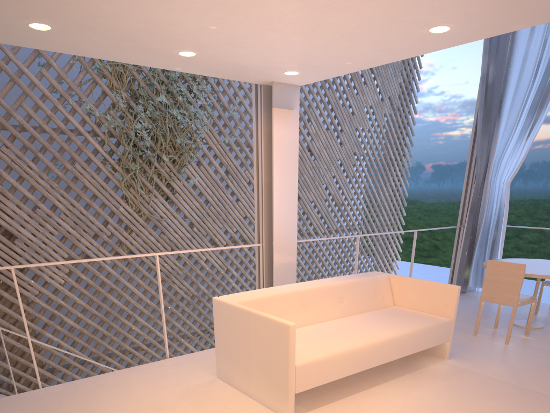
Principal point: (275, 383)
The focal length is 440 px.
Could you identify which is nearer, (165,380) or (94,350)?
(165,380)

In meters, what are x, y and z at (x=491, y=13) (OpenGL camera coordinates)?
(0.57, 0.97, -1.16)

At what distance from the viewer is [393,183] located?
17.4 feet

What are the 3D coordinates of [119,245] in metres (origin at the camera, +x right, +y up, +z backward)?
(-1.15, 1.03, -3.28)

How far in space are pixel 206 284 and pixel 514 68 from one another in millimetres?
3577

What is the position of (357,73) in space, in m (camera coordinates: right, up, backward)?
(0.82, 3.07, -4.37)

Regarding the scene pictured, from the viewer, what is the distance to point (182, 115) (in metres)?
3.14

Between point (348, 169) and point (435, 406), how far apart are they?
386 centimetres

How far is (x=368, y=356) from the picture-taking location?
1.71m

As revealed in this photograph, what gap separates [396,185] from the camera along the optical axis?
548cm

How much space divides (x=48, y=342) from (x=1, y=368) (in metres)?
0.34

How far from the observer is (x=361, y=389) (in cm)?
179

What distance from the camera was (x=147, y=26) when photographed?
1.25m

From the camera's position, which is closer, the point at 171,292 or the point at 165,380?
the point at 165,380

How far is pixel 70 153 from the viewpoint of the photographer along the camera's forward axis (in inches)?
112

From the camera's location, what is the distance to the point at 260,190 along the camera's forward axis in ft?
7.06

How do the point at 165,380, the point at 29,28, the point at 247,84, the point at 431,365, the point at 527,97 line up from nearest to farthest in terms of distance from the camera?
the point at 29,28
the point at 165,380
the point at 431,365
the point at 527,97
the point at 247,84

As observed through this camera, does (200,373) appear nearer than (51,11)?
No

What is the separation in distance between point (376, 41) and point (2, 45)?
226cm

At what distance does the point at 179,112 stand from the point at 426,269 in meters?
10.8

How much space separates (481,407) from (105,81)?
442 cm

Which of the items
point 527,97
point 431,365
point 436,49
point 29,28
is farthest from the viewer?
point 527,97

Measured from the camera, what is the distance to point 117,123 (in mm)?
2881
